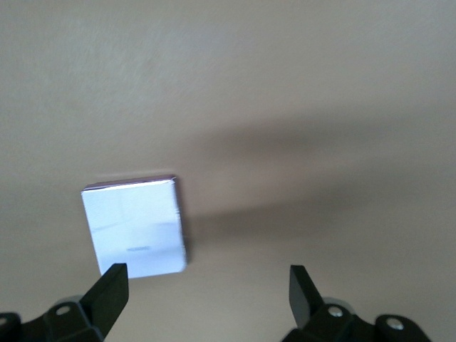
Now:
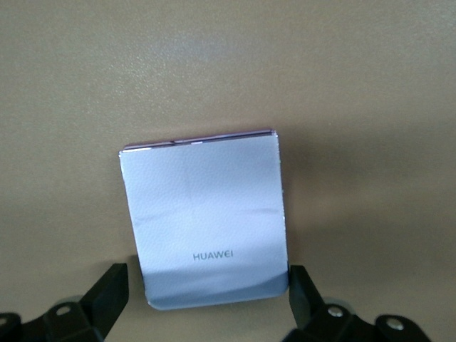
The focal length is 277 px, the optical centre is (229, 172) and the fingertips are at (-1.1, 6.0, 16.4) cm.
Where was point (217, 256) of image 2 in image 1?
[140, 249]
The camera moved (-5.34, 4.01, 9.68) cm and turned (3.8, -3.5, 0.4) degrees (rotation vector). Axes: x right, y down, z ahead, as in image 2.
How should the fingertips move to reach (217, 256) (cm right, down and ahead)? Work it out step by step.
In image 1: (140, 249)
Lens distortion: small
With the camera's turn undone = (140, 249) rotated by (-3.8, 3.5, -0.4) degrees = (157, 268)
Shift in x = 157 - 217 = -60 px
Pixels from centre = 157 - 229 = -72 px
Depth = (focal length · move right - pixels from centre · move ahead) / shift = (277 · (-5.34) - (-72) · 9.68) / (-60) = (-1479.18 - (-696.96)) / (-60) = -782.22 / (-60) = 13.0 cm
Right of the camera = (x - centre x) · depth / focal length = (217 - 229) · 13.0 / 277 = -0.6 cm
Down from the camera = (y - centre y) · depth / focal length = (256 - 172) · 13.0 / 277 = 3.9 cm
Offset = (right, down, depth) - fingertips = (-0.6, 3.9, 13.0) - (-1.1, 6.0, 16.4) = (0.5, -2.1, -3.4) cm
If I closed now, would that point be between the fingertips? no
